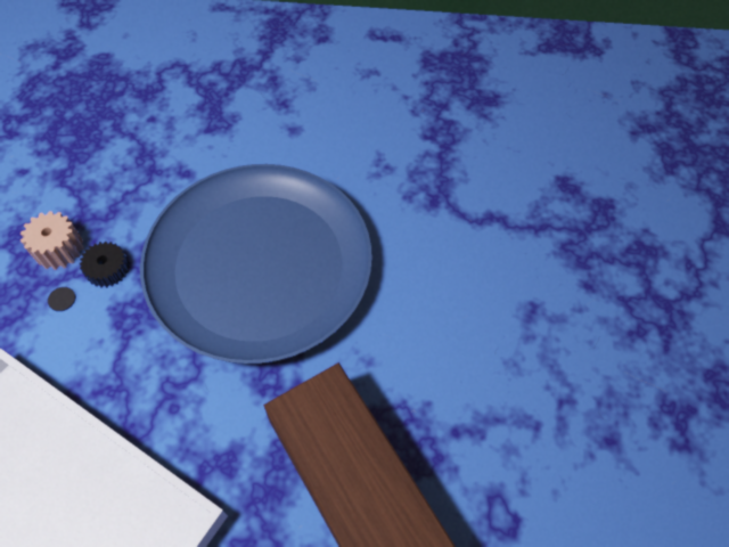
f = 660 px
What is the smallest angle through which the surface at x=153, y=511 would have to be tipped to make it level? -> 0 degrees
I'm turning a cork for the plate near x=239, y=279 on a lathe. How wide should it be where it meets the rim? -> 0.149 meters
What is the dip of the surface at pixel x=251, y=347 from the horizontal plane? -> 23 degrees
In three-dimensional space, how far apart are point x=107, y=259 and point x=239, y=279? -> 0.089 meters
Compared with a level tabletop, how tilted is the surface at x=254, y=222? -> 0 degrees
